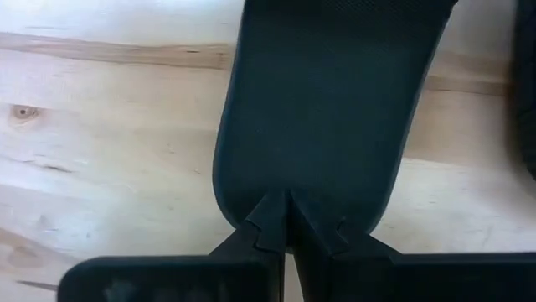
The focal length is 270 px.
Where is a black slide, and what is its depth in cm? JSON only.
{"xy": [333, 54], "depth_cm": 12.4}
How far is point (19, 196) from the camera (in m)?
0.141
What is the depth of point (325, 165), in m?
0.120
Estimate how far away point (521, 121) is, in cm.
11.8
